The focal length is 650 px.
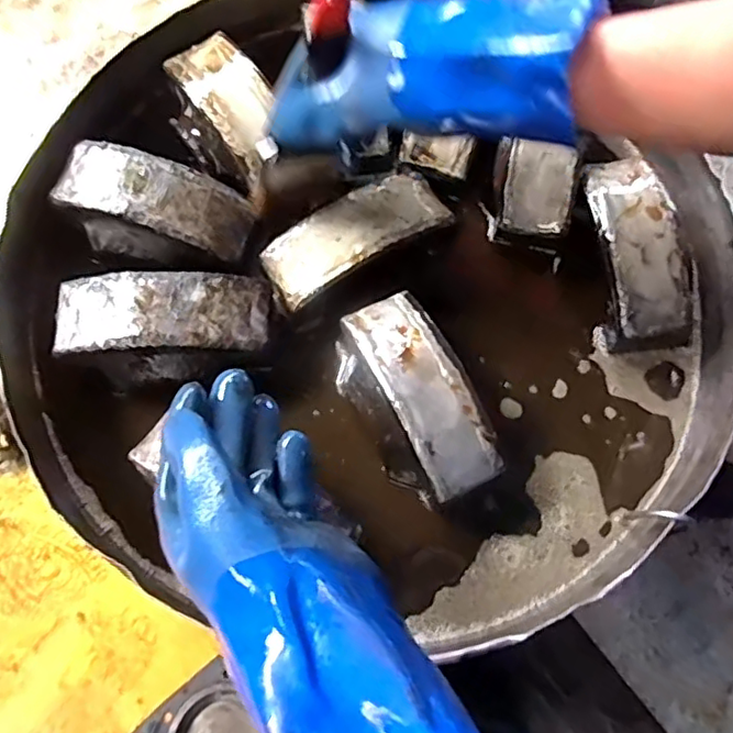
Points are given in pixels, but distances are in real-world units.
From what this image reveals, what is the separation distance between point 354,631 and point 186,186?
0.38 meters

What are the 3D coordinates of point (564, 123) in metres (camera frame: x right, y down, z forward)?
(0.113, -0.139, 0.368)

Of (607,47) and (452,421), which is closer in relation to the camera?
(607,47)

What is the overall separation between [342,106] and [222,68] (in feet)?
0.64

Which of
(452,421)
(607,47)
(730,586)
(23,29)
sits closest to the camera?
(607,47)

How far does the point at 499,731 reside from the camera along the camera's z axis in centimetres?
73.6

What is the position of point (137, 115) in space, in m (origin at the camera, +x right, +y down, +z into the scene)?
(-0.209, -0.229, 0.597)

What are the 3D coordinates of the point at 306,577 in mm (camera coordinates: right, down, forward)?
(-27, 93, 290)

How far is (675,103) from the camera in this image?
0.35m

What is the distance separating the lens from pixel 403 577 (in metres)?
0.50

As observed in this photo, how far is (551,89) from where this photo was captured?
354 millimetres

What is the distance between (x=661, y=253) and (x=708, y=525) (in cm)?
48.6

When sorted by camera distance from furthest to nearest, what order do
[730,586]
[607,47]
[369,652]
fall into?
[730,586] > [607,47] > [369,652]

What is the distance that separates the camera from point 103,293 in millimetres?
494

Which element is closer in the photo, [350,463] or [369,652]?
[369,652]

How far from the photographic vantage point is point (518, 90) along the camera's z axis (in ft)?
1.19

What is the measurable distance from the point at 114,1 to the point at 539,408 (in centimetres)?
100.9

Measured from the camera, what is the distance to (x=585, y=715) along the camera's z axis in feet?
2.60

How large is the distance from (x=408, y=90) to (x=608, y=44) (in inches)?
4.63

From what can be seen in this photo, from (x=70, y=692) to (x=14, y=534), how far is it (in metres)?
0.21

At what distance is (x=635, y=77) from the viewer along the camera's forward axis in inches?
13.97

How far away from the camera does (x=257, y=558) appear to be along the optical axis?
292mm

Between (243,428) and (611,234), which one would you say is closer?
(243,428)
